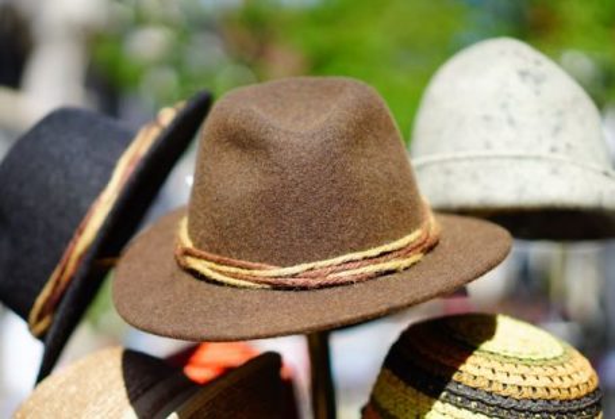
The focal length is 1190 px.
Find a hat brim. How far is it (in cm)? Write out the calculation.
Position in the image: (288, 311)
Opposite edges: (115, 303), (502, 260)
Size in the image = sqrt((502 - 115)^2 + (303 - 260)^2) = 389 px
Actual size ≈ 28.4 cm
Distance from the camera = focal length * actual size / size in the image = 1190 * 28.4 / 389 = 86.9 cm
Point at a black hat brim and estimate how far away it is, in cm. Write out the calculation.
Position in the image: (123, 225)
Opposite edges: (37, 381), (202, 92)
Size in the image = sqrt((202 - 37)^2 + (381 - 92)^2) = 333 px
Actual size ≈ 29.0 cm
Distance from the camera = focal length * actual size / size in the image = 1190 * 29.0 / 333 = 103.6 cm
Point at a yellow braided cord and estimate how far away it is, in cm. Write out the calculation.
Position in the image: (308, 268)
Opposite edges: (184, 268), (435, 241)
Size in the image = sqrt((435 - 184)^2 + (268 - 241)^2) = 252 px
Actual size ≈ 18.7 cm
Distance from the camera = focal length * actual size / size in the image = 1190 * 18.7 / 252 = 88.3 cm
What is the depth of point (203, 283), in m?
0.90
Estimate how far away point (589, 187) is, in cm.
103.1
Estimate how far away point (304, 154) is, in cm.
85.7
